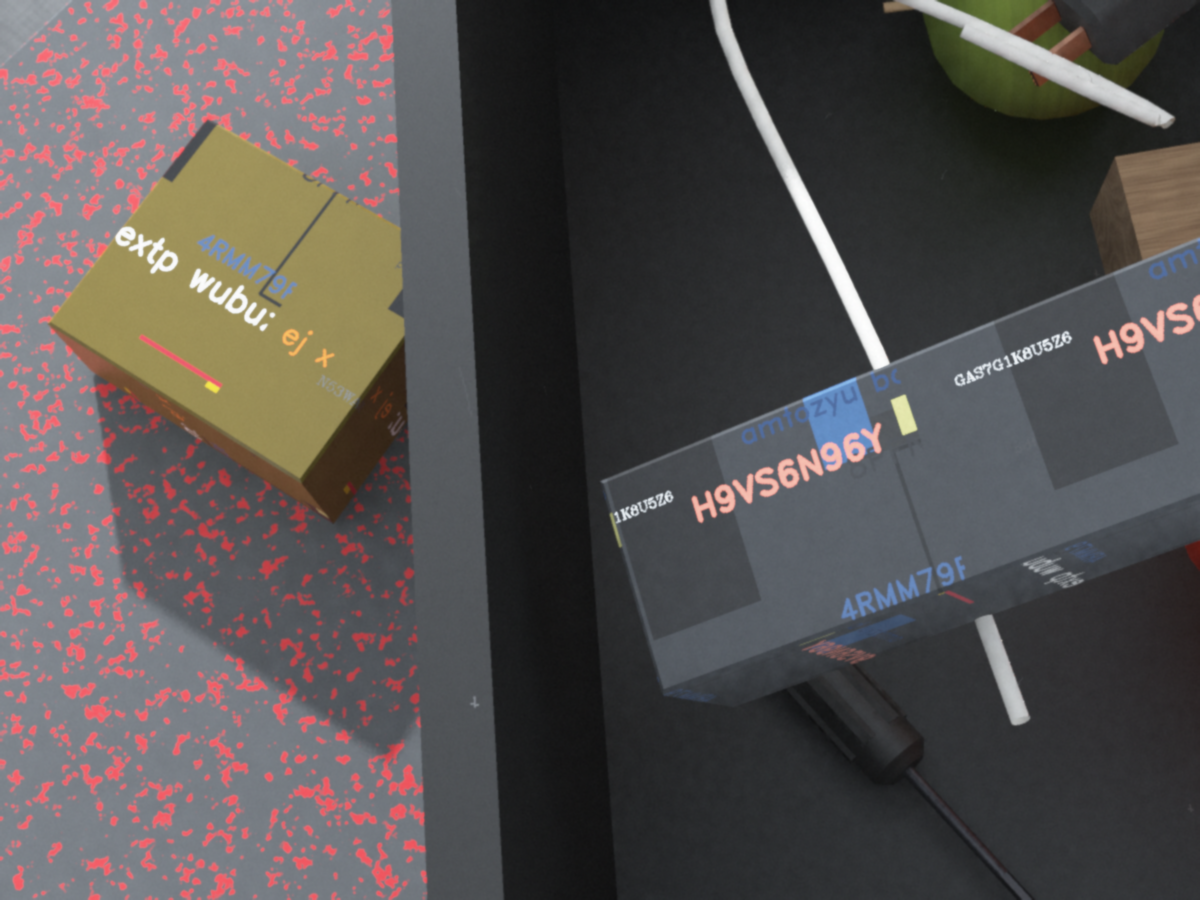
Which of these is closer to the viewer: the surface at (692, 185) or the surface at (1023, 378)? the surface at (1023, 378)
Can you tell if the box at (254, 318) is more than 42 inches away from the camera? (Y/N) N
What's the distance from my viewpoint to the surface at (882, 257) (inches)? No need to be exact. about 21 inches
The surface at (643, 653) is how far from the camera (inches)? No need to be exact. about 20 inches
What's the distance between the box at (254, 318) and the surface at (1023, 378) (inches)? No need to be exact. about 9 inches
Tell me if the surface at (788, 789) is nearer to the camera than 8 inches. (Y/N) N
